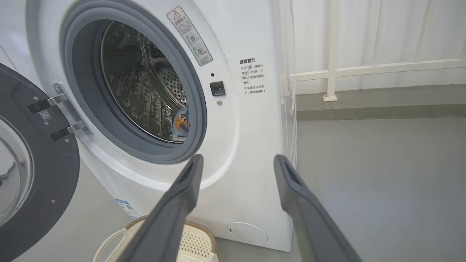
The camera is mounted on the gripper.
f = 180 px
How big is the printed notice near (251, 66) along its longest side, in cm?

4.6 cm.

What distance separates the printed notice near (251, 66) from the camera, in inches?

8.7 in.

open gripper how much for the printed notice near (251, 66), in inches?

1.1 in.

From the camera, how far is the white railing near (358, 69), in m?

0.852 m.

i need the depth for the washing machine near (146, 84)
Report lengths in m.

0.633 m.

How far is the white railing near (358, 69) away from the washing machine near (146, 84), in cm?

95.6 cm.

